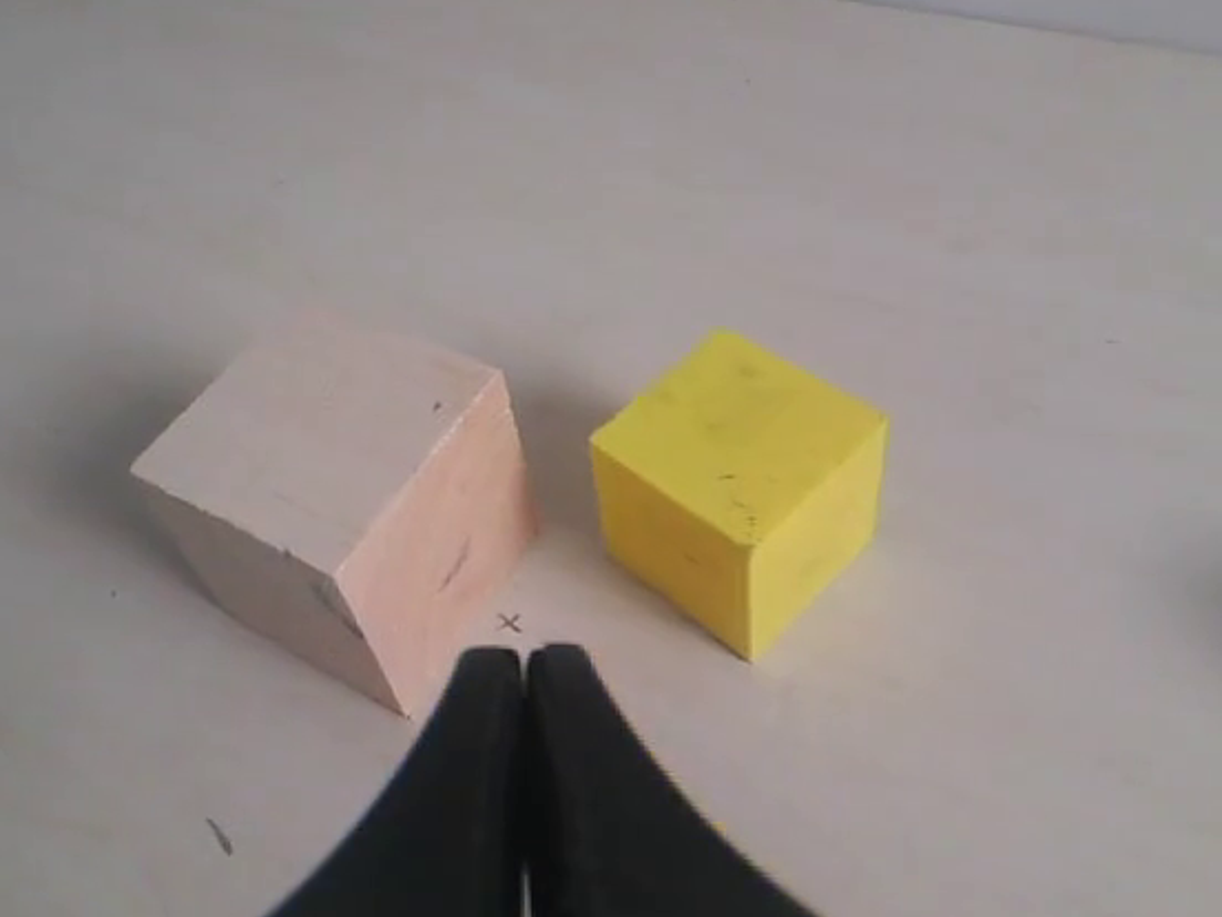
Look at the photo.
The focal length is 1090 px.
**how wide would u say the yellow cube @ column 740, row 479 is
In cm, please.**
8.6 cm

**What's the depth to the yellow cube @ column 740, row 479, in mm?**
301 mm

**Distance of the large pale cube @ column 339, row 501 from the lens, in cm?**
29.3 cm

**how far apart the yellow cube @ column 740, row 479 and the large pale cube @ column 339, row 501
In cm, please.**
11.0 cm

